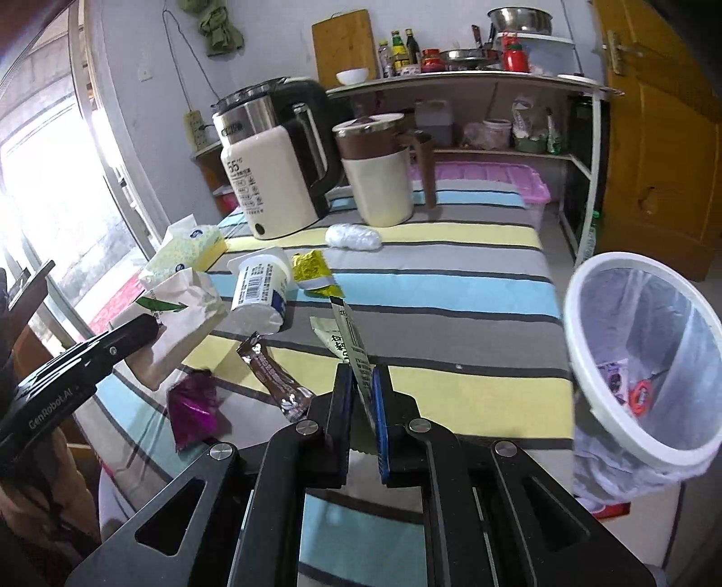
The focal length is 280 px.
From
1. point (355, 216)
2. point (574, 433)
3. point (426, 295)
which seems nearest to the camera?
point (574, 433)

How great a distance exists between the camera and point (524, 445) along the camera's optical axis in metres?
0.129

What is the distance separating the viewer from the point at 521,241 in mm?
266

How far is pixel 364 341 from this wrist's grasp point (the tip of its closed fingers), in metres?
0.092

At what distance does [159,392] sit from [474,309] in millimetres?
316

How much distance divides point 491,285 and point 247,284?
0.719ft

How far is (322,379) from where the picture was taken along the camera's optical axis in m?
0.203

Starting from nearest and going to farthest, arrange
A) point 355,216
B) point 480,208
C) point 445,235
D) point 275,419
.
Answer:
1. point 275,419
2. point 445,235
3. point 480,208
4. point 355,216

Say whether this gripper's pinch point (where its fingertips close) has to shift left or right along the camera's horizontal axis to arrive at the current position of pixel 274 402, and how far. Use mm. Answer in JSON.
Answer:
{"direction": "left", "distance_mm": 65}

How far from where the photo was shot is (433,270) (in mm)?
264

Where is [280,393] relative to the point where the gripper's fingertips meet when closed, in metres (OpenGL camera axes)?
(-0.060, -0.031, -0.065)

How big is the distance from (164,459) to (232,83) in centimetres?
188.0

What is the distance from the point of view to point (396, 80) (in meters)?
0.692

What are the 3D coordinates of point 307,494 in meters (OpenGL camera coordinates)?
(-0.031, -0.117, -0.139)

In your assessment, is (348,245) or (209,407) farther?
(348,245)

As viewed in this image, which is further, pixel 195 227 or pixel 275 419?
pixel 195 227

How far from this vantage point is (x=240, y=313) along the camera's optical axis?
0.739 ft

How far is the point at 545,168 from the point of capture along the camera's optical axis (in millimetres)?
960

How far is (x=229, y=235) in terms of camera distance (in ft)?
1.550

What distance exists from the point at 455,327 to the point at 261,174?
317mm

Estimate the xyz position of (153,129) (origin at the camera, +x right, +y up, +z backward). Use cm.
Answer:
(-98.3, 83.3, -85.4)

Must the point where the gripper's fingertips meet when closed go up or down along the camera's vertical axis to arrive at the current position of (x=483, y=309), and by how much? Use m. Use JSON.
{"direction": "up", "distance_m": 0.032}

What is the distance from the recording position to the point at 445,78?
0.644m

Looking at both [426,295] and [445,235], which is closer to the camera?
[426,295]

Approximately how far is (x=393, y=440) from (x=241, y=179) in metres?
0.392

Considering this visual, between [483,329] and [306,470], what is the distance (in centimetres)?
17.6

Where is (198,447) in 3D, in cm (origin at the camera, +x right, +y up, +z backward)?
(-12.9, -11.5, -17.3)
